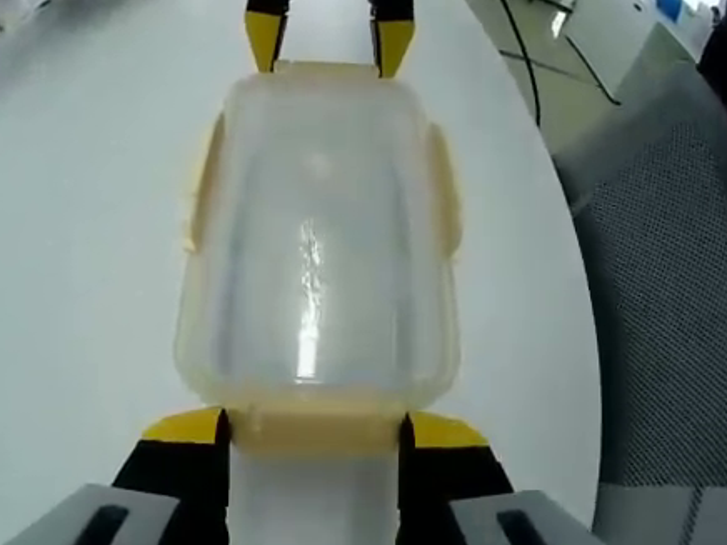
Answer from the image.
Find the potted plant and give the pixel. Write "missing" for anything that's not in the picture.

missing

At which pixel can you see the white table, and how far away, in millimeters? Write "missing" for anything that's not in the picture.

(22, 270), 174 mm

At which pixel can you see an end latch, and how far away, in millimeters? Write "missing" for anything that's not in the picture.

(314, 420), 109 mm

